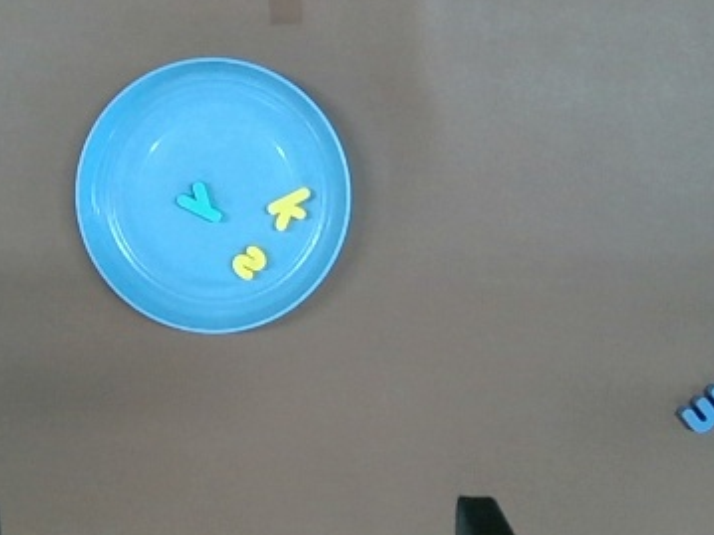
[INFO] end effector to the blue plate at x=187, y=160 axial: 41.1 cm.
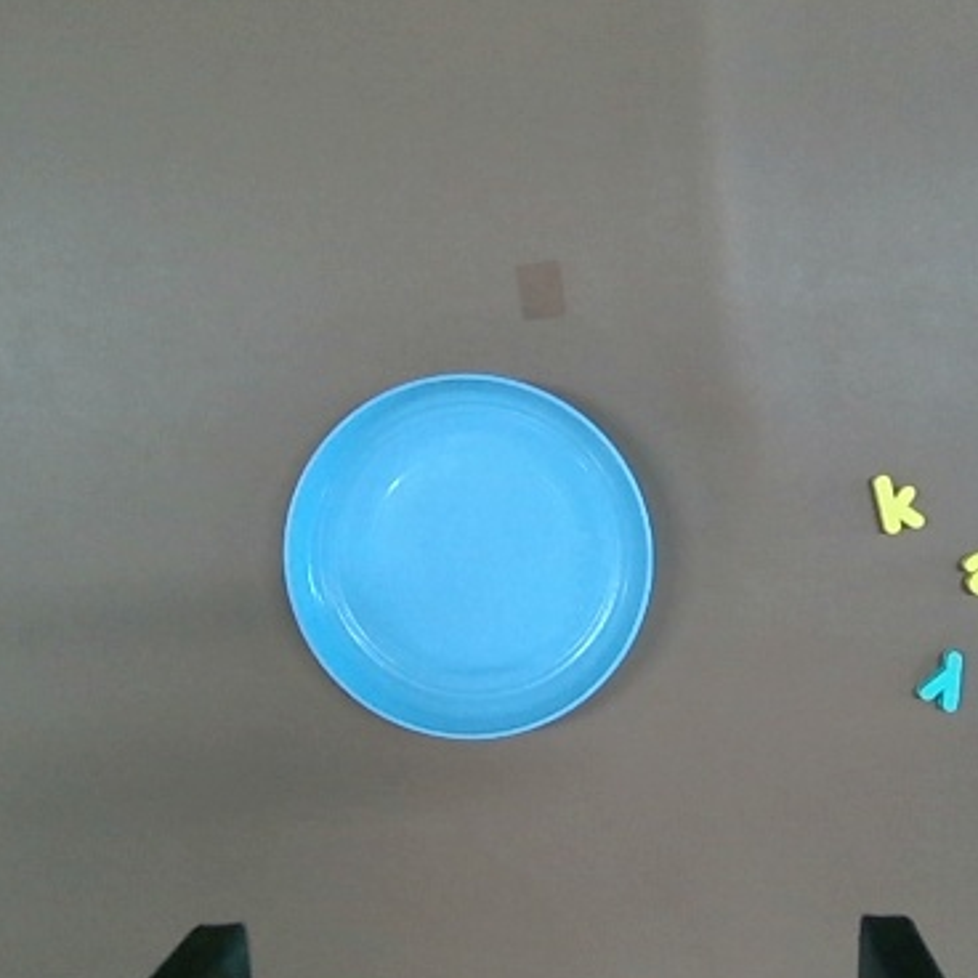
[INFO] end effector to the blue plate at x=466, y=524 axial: 40.9 cm.
